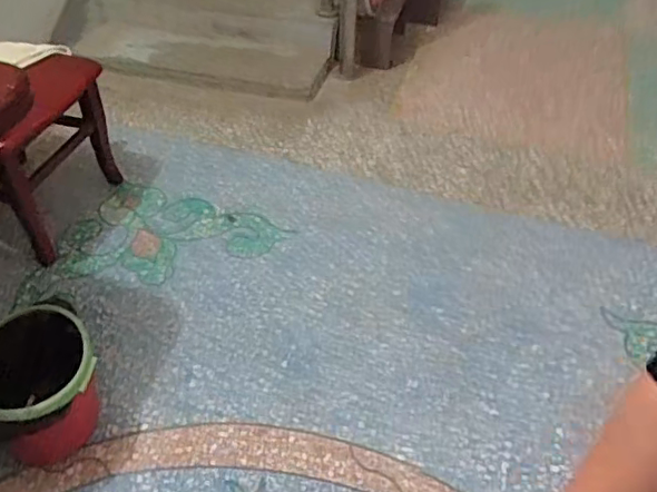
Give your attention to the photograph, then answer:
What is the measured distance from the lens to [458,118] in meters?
2.304

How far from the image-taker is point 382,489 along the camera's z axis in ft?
4.497

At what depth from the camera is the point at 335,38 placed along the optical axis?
247.1 centimetres

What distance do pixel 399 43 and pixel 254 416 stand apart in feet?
6.087

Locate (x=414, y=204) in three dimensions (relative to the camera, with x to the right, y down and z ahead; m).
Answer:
(0.250, -0.129, 1.942)

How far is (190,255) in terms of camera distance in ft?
5.814

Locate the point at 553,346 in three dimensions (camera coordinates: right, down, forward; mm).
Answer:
(520, 227, 1621)

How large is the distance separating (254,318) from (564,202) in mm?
992

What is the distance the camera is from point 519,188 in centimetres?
203.8

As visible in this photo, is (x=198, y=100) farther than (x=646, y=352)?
Yes

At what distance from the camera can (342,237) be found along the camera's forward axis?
71.89 inches

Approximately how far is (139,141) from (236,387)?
0.971 m

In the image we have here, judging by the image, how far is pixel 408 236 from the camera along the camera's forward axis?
1.837m

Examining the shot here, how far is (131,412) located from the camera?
1448mm

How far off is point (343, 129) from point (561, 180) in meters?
0.693

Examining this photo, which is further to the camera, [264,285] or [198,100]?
[198,100]

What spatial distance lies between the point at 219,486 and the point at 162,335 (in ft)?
1.321

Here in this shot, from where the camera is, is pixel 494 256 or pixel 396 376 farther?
pixel 494 256

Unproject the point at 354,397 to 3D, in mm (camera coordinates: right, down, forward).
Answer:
(51, 331, 1497)

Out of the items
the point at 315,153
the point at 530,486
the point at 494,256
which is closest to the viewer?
the point at 530,486

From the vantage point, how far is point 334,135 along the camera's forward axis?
2.149 m

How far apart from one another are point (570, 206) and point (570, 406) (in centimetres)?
67.4

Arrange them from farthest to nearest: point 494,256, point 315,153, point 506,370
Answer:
point 315,153
point 494,256
point 506,370
